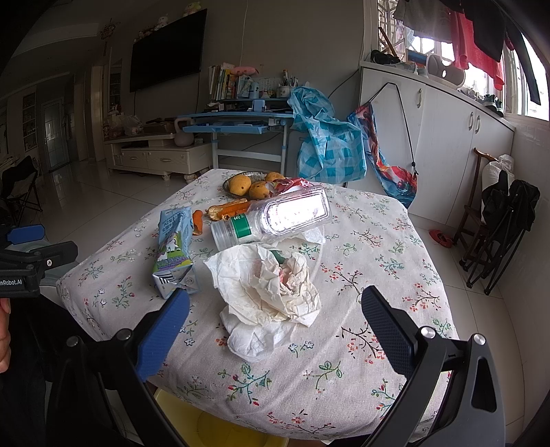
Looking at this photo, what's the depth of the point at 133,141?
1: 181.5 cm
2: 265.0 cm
1

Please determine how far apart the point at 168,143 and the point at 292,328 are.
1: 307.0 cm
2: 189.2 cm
2

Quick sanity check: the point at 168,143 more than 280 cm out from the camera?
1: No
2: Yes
1

